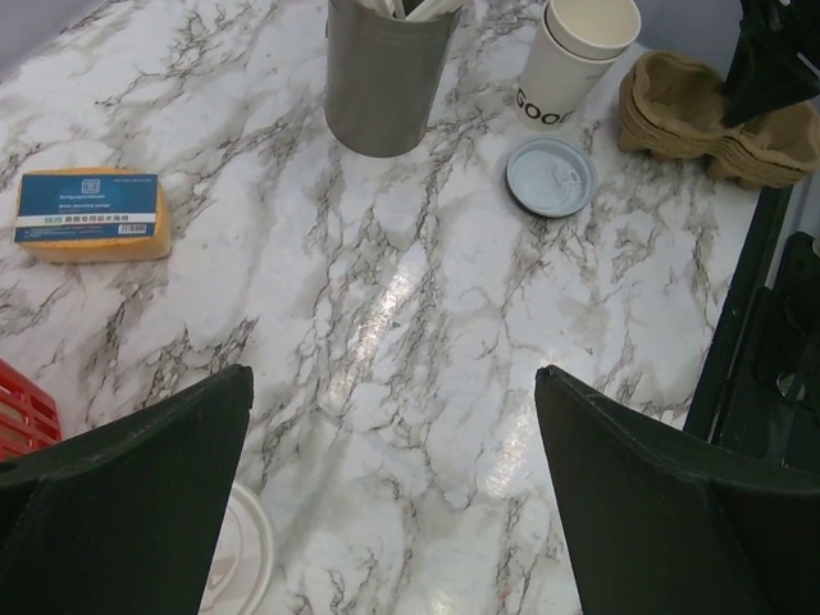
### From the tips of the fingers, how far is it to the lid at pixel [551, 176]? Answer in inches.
17.0 in

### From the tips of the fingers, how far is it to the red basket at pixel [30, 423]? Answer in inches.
11.3 in

